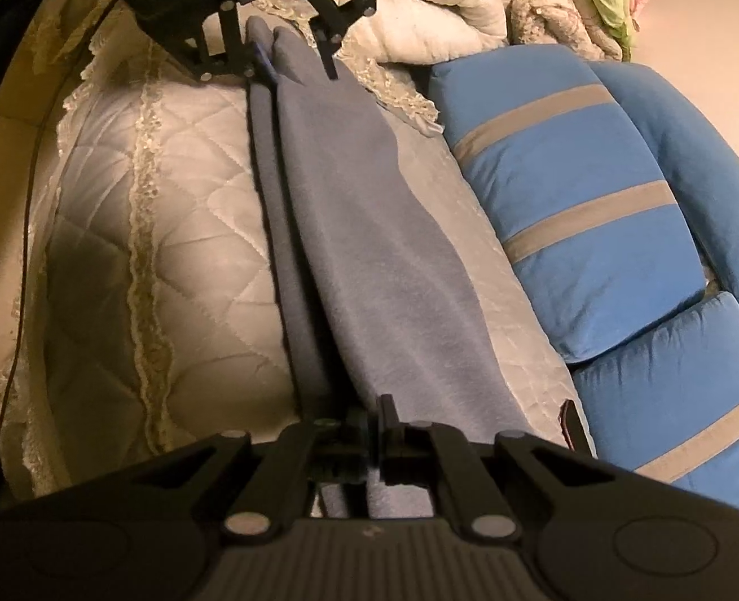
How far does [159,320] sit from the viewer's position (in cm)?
14.1

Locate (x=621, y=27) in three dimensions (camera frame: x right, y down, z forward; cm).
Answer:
(61.3, -66.2, 72.1)

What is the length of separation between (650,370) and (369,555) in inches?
23.24

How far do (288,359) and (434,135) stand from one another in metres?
0.615

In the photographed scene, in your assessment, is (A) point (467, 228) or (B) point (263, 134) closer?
(B) point (263, 134)

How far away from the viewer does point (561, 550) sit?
0.047m

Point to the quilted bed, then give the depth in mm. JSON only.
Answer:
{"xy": [107, 236], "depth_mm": 150}

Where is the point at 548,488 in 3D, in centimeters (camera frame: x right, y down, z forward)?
(3.1, 3.2, 6.3)

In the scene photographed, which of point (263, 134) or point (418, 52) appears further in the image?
point (418, 52)

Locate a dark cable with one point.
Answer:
(25, 236)

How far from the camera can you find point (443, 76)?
0.686 meters

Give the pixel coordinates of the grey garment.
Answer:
(372, 236)

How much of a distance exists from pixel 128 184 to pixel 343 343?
120mm

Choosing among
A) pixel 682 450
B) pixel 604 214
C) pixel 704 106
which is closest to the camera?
pixel 682 450

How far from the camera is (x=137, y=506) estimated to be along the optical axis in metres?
0.055

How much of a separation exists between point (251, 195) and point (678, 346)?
1.914 ft

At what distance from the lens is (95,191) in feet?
0.525

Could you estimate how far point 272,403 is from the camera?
0.494ft

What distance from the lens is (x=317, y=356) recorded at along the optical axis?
0.536ft

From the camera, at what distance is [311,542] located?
2.07 inches
